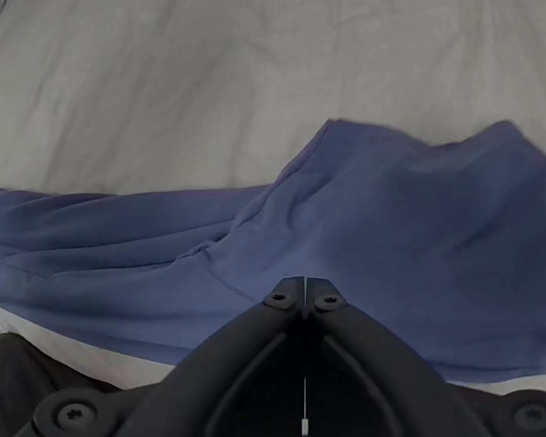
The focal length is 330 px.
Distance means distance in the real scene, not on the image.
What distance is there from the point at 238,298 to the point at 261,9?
31.7 cm

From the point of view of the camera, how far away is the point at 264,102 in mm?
289

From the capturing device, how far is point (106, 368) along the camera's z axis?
281 mm

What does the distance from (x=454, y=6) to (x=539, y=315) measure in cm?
30.0

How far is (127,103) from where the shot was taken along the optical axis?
347 millimetres

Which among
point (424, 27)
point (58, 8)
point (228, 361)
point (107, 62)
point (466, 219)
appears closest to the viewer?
point (228, 361)

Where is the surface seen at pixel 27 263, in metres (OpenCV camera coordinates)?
(-0.265, 0.064, 0.303)

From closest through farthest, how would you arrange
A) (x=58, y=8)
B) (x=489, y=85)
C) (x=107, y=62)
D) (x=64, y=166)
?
1. (x=489, y=85)
2. (x=64, y=166)
3. (x=107, y=62)
4. (x=58, y=8)

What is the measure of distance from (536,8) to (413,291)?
0.322m

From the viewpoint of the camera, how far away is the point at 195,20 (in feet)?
1.195

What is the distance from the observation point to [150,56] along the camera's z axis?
364mm

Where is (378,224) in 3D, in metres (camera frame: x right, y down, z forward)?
(0.067, 0.005, 0.205)

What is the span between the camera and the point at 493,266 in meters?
0.180

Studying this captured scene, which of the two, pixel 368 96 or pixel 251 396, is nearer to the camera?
pixel 251 396

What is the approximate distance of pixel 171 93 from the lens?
329mm

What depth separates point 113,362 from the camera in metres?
0.276

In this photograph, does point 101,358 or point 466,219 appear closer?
point 466,219

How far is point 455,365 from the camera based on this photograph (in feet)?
0.585

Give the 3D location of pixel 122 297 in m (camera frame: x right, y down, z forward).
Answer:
(-0.124, 0.070, 0.260)

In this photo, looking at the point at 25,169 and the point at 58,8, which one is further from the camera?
the point at 58,8

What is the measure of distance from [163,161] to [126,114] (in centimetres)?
9.6

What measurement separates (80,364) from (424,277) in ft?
1.106

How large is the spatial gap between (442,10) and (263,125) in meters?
0.223
